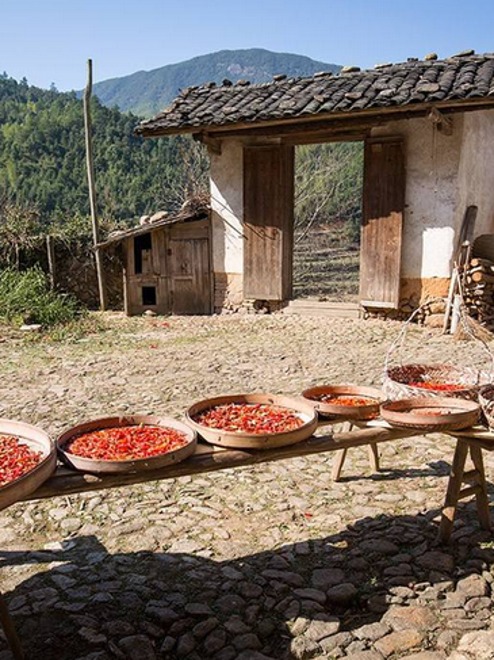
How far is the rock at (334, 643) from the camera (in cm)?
243.8
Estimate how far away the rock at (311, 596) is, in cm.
277.5
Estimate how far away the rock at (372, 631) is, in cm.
248.6
